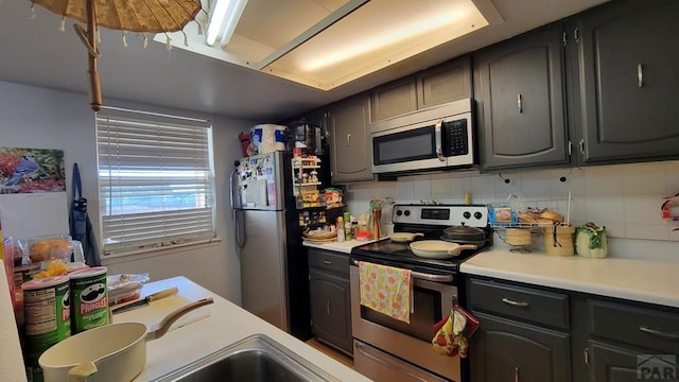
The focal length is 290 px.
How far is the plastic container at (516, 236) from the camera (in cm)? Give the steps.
Endpoints: (504, 236), (532, 236)
Real size ≈ 16.3 cm
Size in pixels = 532 − 504 = 28 px
Distance from the camera = focal length × real size / size in pixels = 290 × 16.3 / 28 = 168.8 cm
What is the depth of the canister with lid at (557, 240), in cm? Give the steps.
Endpoints: (559, 224), (559, 256)
Real size ≈ 17.8 cm
Size in pixels = 256 − 224 = 32 px
Distance from the camera = focal length × real size / size in pixels = 290 × 17.8 / 32 = 161.3 cm
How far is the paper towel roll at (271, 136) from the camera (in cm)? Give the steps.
Endpoints: (251, 138), (285, 138)
Real size ≈ 31.5 cm
Size in pixels = 285 − 251 = 34 px
Distance from the camera = focal length × real size / size in pixels = 290 × 31.5 / 34 = 268.7 cm
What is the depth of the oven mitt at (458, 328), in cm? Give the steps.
Endpoints: (461, 307), (441, 354)
Real size ≈ 25.5 cm
Size in pixels = √((461 − 441)² + (354 − 307)²) = 51 px
Distance from the camera = focal length × real size / size in pixels = 290 × 25.5 / 51 = 145.0 cm
